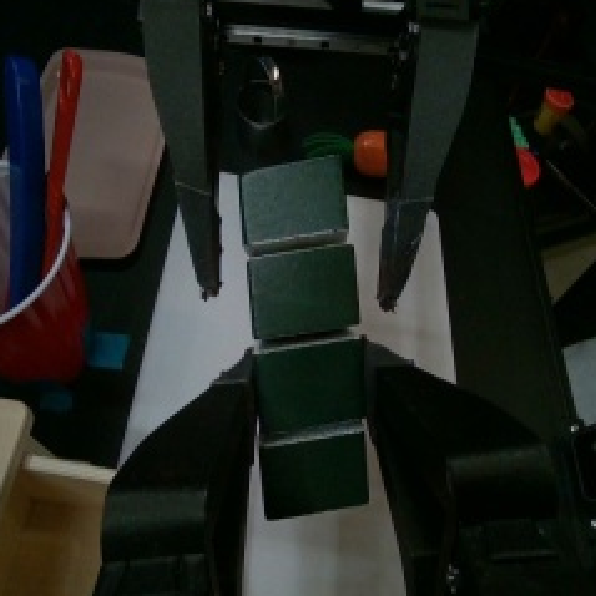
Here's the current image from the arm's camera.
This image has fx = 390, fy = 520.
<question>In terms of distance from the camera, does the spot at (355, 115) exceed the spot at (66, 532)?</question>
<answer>yes</answer>
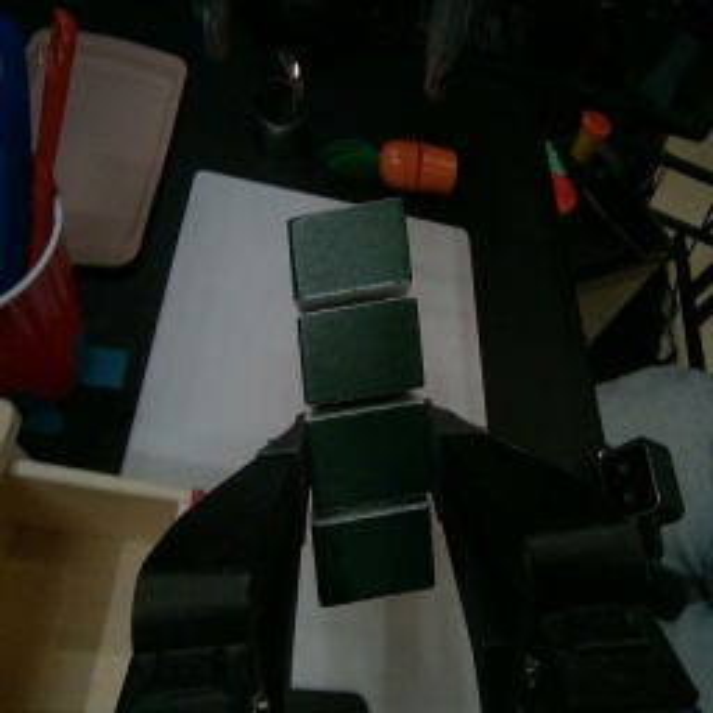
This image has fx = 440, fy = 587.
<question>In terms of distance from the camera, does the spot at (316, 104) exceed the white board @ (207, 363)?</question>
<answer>yes</answer>
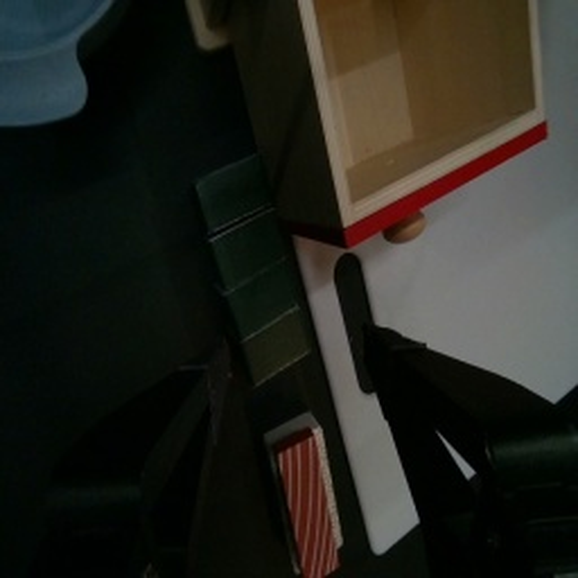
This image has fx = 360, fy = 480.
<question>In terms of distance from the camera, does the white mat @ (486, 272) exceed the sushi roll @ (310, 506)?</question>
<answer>yes</answer>
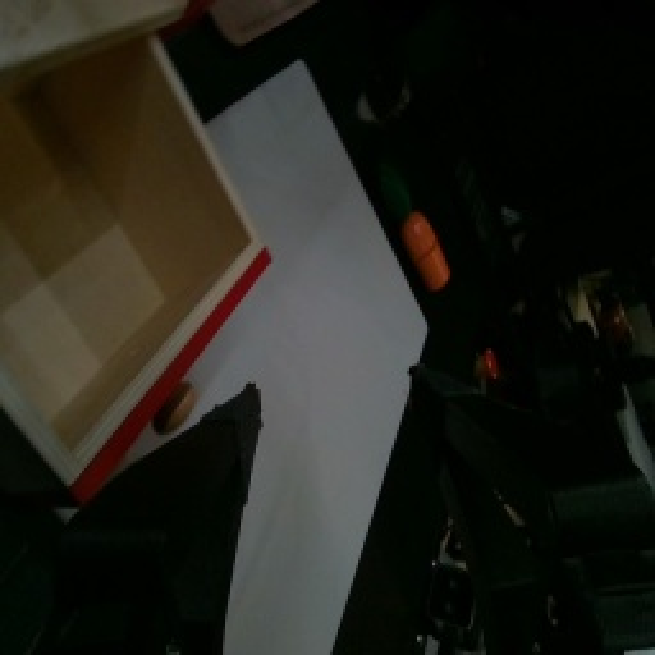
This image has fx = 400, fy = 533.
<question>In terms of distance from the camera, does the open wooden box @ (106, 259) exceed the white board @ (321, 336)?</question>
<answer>no</answer>
